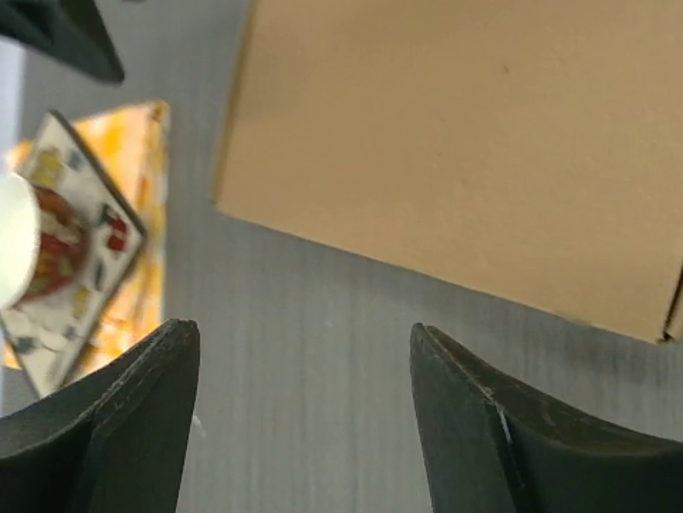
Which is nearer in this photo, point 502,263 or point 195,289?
point 502,263

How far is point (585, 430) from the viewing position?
0.255 feet

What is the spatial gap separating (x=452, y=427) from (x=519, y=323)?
0.204 m

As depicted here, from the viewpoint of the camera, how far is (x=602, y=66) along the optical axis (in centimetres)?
22.5

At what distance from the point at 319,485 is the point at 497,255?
204mm

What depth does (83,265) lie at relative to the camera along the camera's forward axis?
0.496 metres

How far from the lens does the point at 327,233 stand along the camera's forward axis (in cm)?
29.5

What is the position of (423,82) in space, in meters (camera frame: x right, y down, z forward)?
(0.039, -0.083, 0.269)

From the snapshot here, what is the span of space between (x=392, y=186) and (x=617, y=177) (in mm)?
99

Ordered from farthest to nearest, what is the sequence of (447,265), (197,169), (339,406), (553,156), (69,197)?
1. (69,197)
2. (197,169)
3. (339,406)
4. (447,265)
5. (553,156)

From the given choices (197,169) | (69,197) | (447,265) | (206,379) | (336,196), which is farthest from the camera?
(69,197)

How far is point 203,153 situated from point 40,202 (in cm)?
13.8

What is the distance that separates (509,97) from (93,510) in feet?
0.739

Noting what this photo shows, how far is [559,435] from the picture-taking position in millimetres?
76

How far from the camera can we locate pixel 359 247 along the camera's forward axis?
0.283m

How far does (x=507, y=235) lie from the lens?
0.242 meters

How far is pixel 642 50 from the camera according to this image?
21.7cm

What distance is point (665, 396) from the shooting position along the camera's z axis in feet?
0.848

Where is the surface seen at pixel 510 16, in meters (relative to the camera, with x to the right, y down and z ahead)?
(0.073, -0.104, 0.247)

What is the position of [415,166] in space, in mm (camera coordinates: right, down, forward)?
(34, -43, 268)

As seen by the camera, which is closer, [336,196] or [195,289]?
[336,196]

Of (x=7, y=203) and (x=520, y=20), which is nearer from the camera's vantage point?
(x=520, y=20)

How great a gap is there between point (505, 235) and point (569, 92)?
0.206 ft
